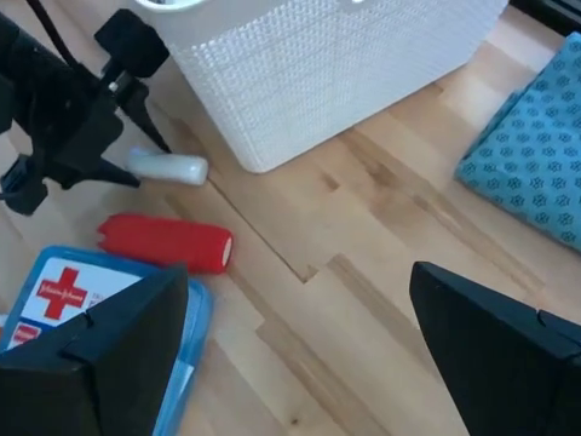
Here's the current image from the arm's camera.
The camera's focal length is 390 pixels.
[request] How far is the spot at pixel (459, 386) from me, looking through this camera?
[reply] 0.088 meters
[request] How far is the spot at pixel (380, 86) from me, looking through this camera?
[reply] 0.337 meters
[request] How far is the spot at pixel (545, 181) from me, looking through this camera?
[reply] 0.322 meters
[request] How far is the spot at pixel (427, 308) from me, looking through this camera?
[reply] 0.100 meters
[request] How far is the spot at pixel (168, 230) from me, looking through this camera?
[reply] 0.335 meters
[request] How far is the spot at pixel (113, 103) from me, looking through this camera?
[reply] 0.251 meters
